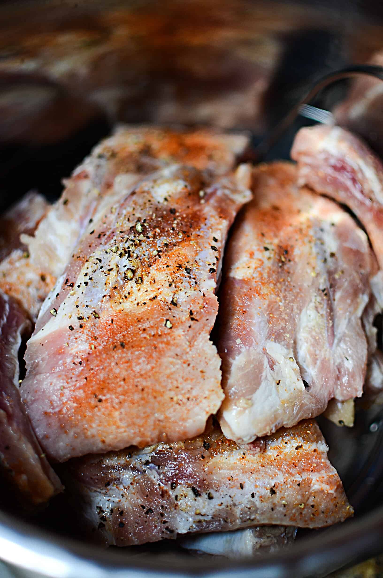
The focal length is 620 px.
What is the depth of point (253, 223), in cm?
24.6
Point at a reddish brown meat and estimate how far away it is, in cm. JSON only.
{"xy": [135, 294], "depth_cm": 21.3}
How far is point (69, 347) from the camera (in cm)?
21.0
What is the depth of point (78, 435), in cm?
20.4
